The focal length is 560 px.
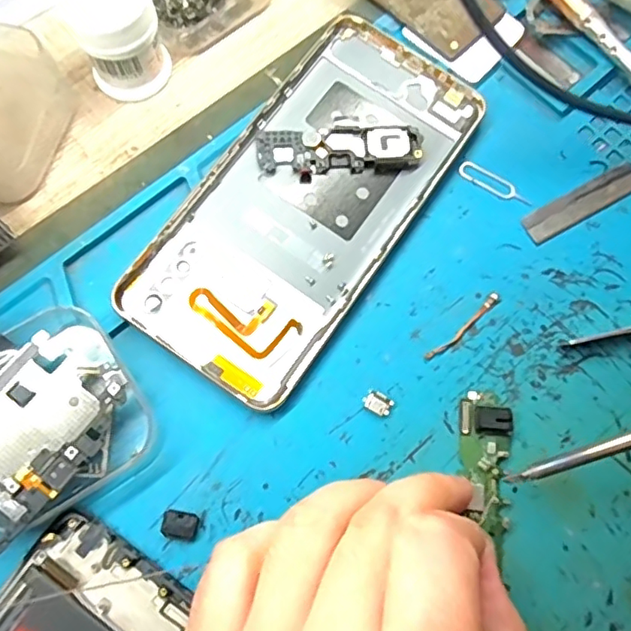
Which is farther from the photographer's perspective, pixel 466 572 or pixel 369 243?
pixel 369 243

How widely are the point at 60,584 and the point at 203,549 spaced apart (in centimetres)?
4.6

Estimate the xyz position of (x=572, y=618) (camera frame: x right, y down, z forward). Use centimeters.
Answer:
(8.5, 10.1, 18.8)

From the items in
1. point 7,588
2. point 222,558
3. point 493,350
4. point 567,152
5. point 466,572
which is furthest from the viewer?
point 567,152

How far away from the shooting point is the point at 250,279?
0.218m

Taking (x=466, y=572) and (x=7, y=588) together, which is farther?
(x=7, y=588)

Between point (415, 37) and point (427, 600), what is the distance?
0.744 ft

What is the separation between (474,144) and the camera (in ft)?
0.791

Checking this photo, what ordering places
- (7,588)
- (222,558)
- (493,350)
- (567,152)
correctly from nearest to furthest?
(222,558), (7,588), (493,350), (567,152)

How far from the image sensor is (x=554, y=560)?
19.3 cm

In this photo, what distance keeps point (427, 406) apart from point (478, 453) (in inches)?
0.95

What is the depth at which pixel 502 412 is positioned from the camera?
0.673 ft

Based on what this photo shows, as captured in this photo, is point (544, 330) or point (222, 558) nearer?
point (222, 558)

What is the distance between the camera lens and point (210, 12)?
263 millimetres

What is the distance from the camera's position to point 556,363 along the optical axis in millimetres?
214

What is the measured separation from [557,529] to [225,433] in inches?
4.78

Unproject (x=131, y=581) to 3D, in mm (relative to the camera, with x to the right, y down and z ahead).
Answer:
(-61, 87, 185)

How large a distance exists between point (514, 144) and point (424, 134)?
1.54 inches

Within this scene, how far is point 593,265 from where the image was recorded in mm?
227

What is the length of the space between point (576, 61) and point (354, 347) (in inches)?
6.56

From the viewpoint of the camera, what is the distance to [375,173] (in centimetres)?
23.3

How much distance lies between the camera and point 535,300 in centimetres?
22.2

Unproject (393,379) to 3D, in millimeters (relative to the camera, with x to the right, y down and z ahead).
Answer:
(29, 24, 212)
